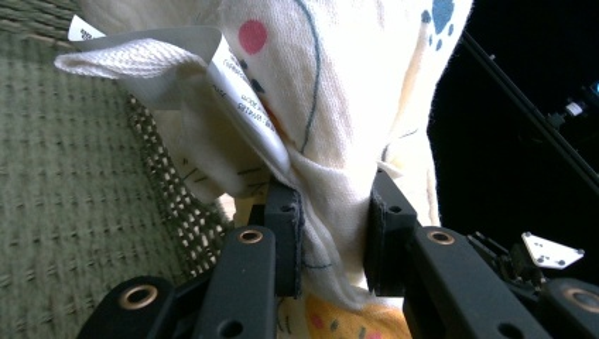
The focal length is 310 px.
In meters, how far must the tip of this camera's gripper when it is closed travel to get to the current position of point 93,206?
0.20

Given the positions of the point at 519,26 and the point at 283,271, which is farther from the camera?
the point at 519,26

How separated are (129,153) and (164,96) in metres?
0.21

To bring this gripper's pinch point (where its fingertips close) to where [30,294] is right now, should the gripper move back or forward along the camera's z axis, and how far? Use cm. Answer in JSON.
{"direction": "forward", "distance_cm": 6.2}

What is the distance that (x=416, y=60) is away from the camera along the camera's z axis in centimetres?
8.3

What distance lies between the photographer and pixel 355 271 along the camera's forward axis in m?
0.09

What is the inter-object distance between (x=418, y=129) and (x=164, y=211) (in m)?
0.22

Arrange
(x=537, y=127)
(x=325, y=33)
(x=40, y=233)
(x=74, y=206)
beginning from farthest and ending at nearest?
1. (x=537, y=127)
2. (x=74, y=206)
3. (x=40, y=233)
4. (x=325, y=33)

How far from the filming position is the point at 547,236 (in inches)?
41.71

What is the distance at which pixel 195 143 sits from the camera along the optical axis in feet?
0.31

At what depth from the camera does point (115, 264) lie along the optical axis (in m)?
0.21

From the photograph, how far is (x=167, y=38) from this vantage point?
0.08 meters

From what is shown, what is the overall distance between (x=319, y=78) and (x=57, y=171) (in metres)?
0.24

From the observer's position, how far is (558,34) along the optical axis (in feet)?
3.43

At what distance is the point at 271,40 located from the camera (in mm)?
73

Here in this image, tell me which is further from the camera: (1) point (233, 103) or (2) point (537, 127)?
(2) point (537, 127)

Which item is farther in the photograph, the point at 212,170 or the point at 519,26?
the point at 519,26

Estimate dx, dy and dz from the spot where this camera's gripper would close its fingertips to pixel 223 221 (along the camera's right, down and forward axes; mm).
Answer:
(-62, 28, 100)

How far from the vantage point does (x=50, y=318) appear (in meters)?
0.17

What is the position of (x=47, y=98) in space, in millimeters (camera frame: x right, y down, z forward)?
(-208, -59, 250)

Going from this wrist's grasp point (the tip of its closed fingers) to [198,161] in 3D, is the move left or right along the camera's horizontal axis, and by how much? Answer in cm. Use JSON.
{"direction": "left", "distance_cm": 4.1}

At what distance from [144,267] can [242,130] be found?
7.49 inches

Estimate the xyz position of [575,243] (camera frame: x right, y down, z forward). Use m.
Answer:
(0.922, 0.247, 1.017)

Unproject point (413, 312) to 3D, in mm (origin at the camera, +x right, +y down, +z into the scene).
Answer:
(27, 34, 72)

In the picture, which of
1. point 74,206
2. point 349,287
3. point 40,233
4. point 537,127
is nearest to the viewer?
point 349,287

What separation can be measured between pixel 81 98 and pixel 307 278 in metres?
0.28

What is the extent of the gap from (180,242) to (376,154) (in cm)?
20.5
